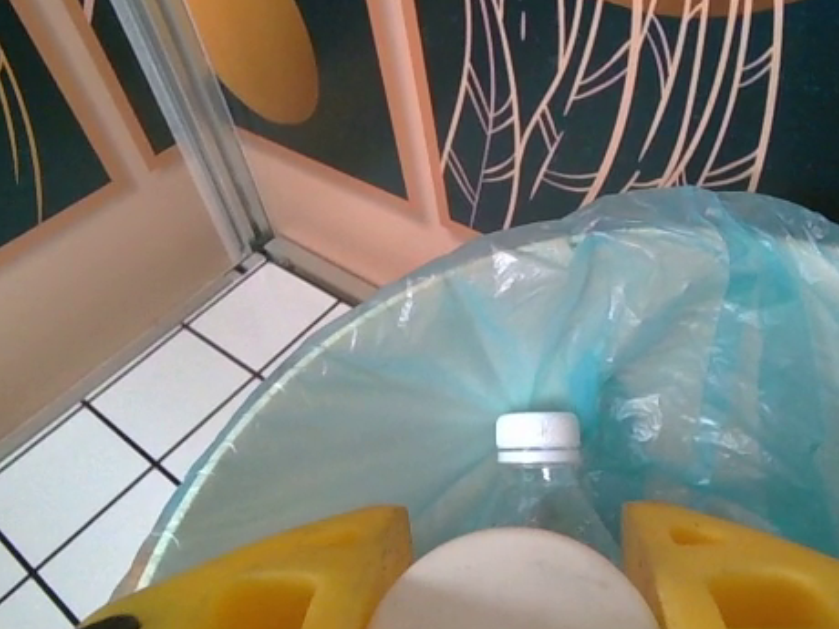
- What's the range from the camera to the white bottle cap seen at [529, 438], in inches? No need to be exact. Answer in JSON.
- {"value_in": 11}
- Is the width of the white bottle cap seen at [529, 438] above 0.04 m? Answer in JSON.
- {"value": false}
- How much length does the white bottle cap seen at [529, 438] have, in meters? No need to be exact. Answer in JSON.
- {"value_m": 0.03}
